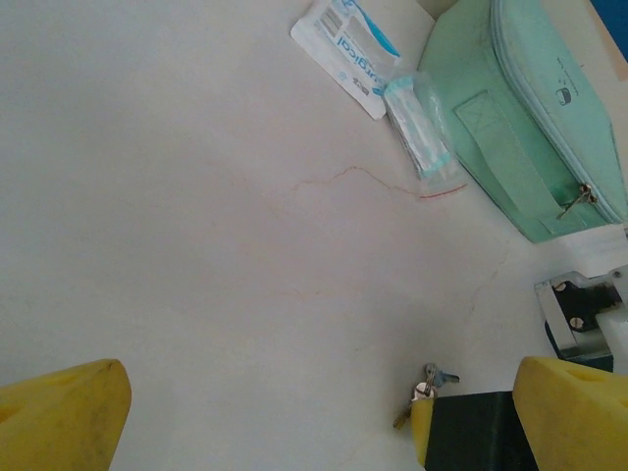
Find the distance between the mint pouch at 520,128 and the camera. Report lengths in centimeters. roughly 33.8 cm
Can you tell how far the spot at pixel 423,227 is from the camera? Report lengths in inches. roughly 12.3 in
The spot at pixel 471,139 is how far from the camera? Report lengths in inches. roughly 14.3 in
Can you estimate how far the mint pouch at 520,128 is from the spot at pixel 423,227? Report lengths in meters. roughly 0.131 m
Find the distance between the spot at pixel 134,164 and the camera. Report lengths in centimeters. roughly 18.0 cm
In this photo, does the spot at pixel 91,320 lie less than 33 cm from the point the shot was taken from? yes
